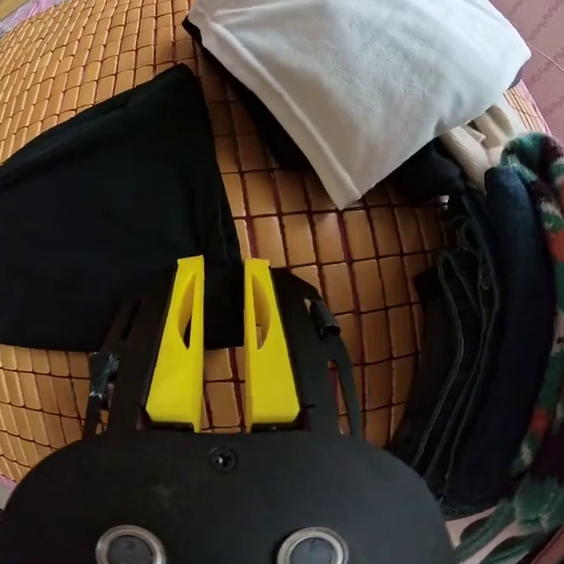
Where along the depth axis is point (x=219, y=78), counting from the camera in cm? Round it. Tell me briefly. Close to 19 cm.
Tell me how far into the scene point (x=157, y=134) sits, measured from the camera. (Unit: cm) Round it. Answer in a sentence. The depth is 17 cm.
Which one is farther, camera-wise: point (x=216, y=127) or point (x=85, y=312)? Answer in a sentence. Point (x=216, y=127) is further.
Is point (x=181, y=249) more distant from the camera than 21 cm? Reply YES or NO. NO
